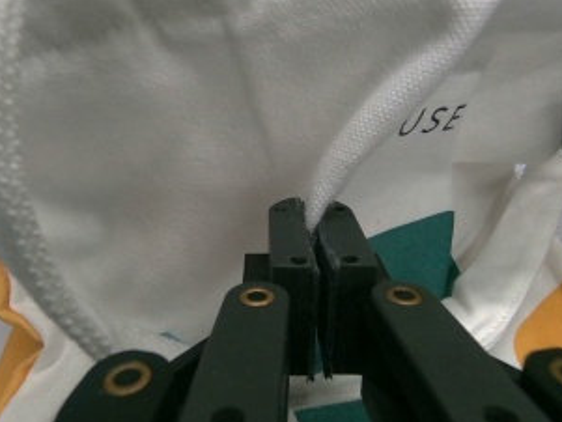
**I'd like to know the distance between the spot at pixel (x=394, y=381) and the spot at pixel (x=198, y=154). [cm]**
7.9

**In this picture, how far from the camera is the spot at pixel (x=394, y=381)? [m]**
0.066

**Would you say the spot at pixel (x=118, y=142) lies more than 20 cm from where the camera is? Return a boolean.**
False

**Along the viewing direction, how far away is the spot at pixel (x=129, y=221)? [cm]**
11.6

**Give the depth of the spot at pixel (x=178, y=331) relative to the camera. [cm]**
14.2

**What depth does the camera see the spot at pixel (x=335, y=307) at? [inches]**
3.1

